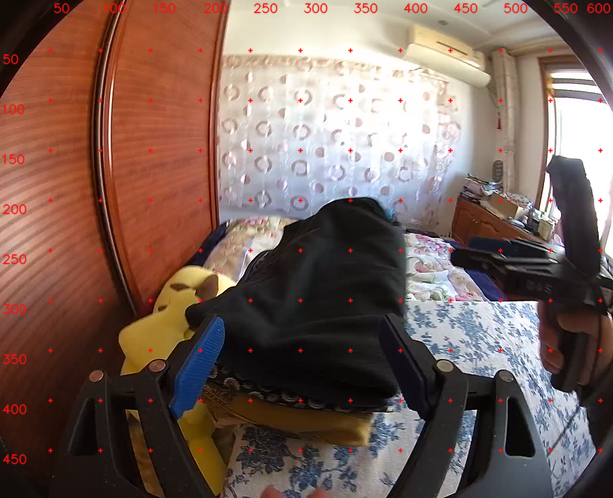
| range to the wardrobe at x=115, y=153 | 41.1 centimeters |
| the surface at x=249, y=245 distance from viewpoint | 101.5 centimeters |
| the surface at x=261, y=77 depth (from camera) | 153.4 centimeters |
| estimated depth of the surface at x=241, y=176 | 193.4 centimeters |
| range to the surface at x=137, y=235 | 56.5 centimeters |
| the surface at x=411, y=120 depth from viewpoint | 160.4 centimeters |
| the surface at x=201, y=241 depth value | 102.6 centimeters |
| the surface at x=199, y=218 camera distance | 97.6 centimeters |
